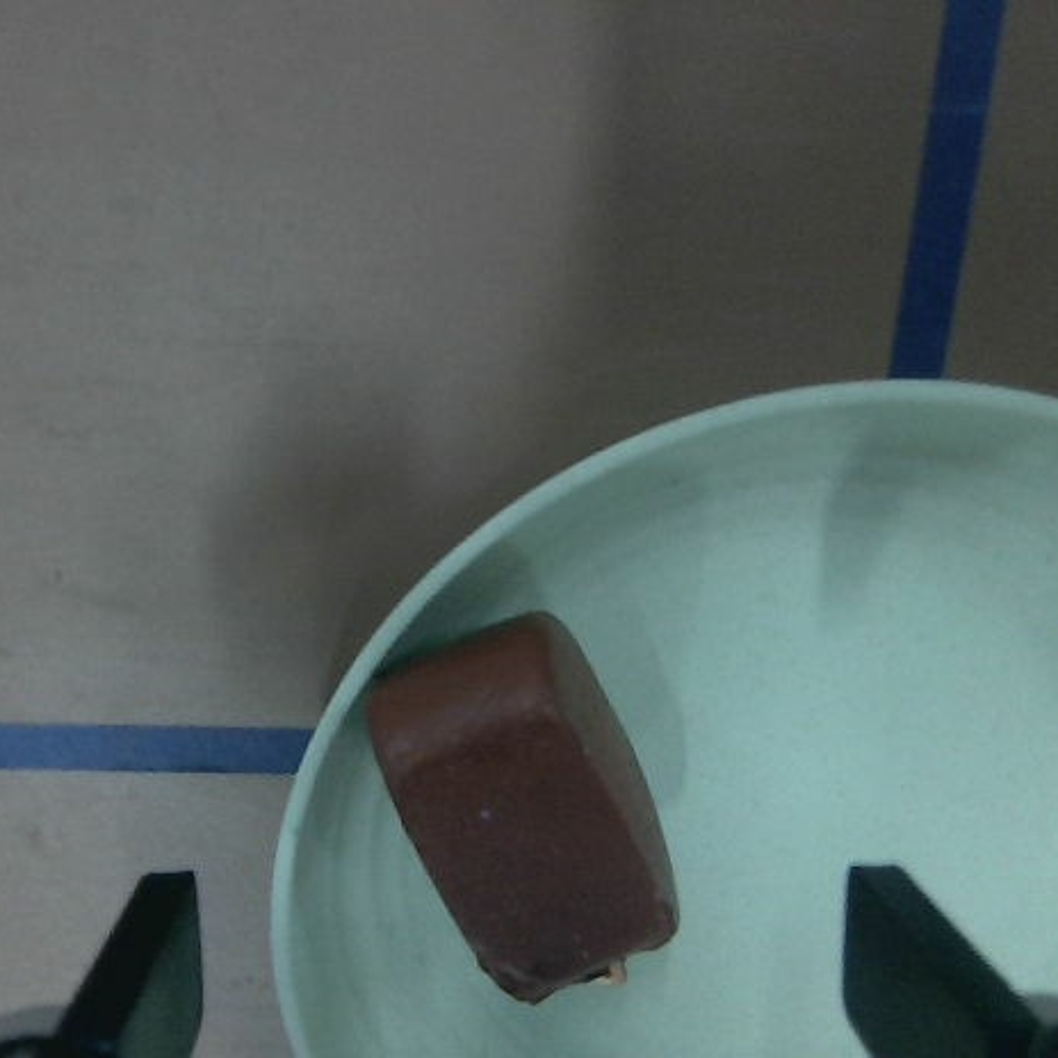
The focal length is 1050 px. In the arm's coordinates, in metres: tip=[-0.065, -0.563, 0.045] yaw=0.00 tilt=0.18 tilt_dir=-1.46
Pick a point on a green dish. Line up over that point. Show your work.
Green dish: at (883, 650)
Spot straight below the gripper: (512, 884)
Gap right in the image ≈ 0.073 m
Gap up in the image ≈ 0.019 m
Image right, in the arm's axes = (cos(yaw), sin(yaw)) = (cos(0.00), sin(0.00)) = (1.000, 0.000)
Image up, in the arm's axes = (-sin(yaw), cos(yaw)) = (0.000, 1.000)
Move = gap right × image right + gap up × image up = 0.073 × (1.000, 0.000) + 0.019 × (0.000, 1.000) = (0.073, 0.019) m
New position = tip + move = (-0.065, -0.563) + (0.073, 0.019) = (0.008, -0.544) m
Length of the move = √(0.073² + 0.019²) = 0.075 m
Lined up before moving (within 0.02 m)? 0.075 ≥ 0.02, so no
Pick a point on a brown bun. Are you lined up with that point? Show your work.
Brown bun: at (525, 806)
Spot straight below the gripper: (512, 884)
Gap right in the image ≈ 0.002 m
Gap up in the image ≈ 0.014 m
Image right, in the arm's axes = (cos(yaw), sin(yaw)) = (cos(0.00), sin(0.00)) = (1.000, 0.000)
Image up, in the arm's axes = (-sin(yaw), cos(yaw)) = (0.000, 1.000)
Move = gap right × image right + gap up × image up = 0.002 × (1.000, 0.000) + 0.014 × (0.000, 1.000) = (0.002, 0.014) m
New position = tip + move = (-0.065, -0.563) + (0.002, 0.014) = (-0.063, -0.549) m
Length of the move = √(0.002² + 0.014²) = 0.014 m
Lined up (within 0.02 m)? 0.014 < 0.02, so yes
